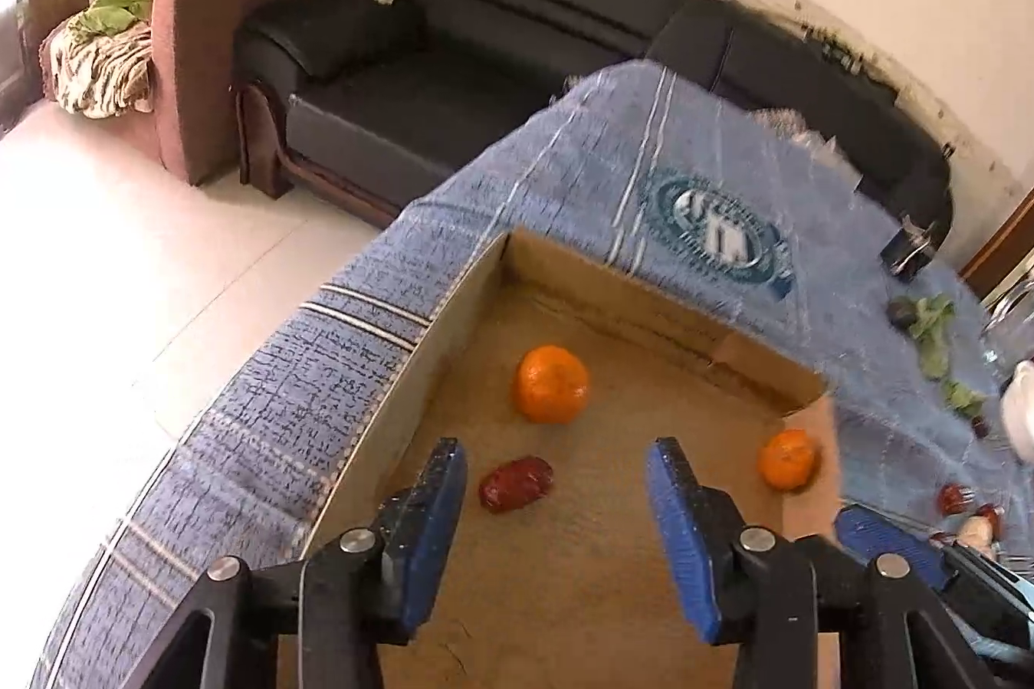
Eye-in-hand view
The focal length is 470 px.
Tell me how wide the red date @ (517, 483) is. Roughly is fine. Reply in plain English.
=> Around 19mm, I'd say.
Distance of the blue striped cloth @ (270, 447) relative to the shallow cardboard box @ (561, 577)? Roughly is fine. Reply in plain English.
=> Straight line: 125mm.
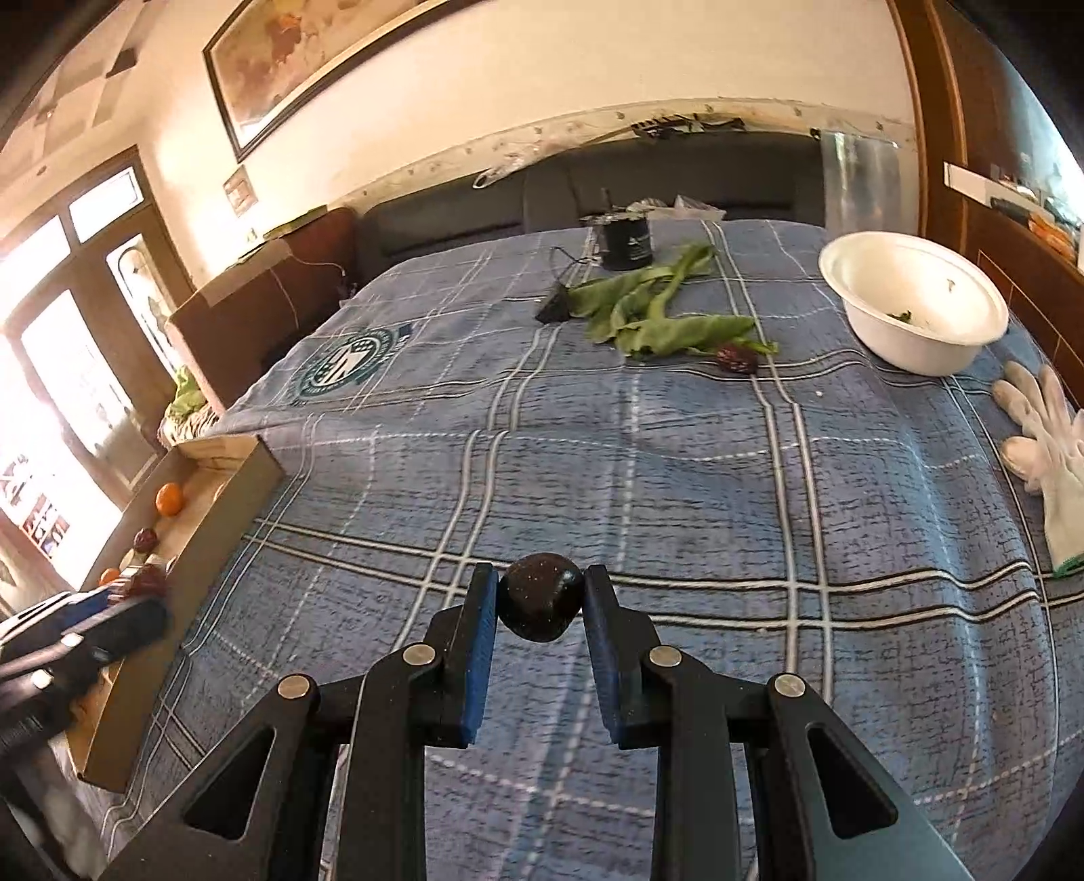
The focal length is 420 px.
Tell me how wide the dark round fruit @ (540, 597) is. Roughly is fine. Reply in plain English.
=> Around 24mm, I'd say.
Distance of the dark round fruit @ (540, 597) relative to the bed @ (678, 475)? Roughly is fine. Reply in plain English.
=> Straight line: 100mm.
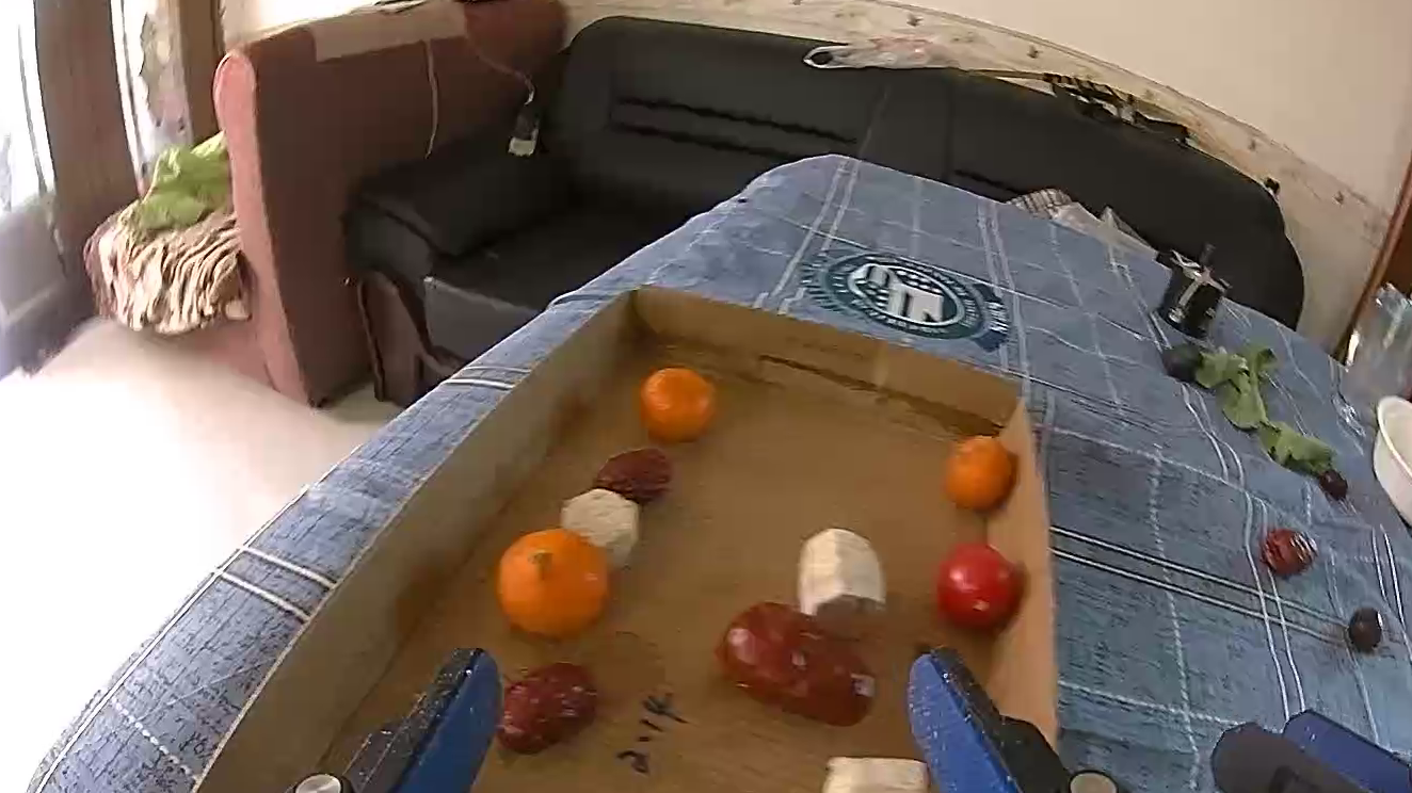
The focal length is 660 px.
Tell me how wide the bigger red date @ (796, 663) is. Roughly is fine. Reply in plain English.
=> Around 27mm, I'd say.
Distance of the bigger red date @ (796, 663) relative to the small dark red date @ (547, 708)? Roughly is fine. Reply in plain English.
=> Straight line: 72mm.
